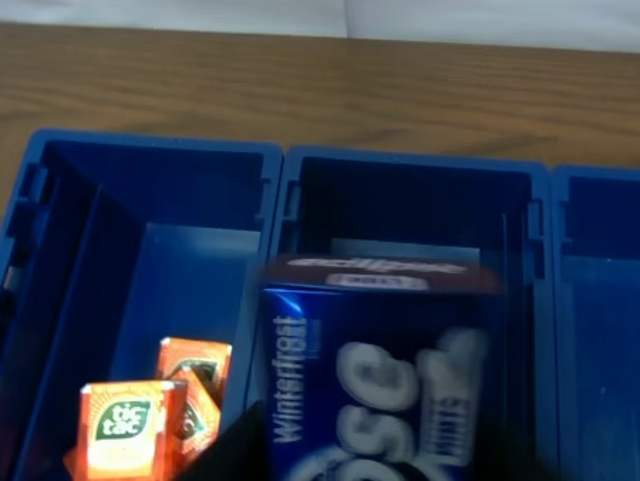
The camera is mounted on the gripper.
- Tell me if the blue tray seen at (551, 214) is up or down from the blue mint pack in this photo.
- up
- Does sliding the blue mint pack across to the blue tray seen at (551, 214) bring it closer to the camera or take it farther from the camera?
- farther
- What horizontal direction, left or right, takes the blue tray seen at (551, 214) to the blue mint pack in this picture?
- left
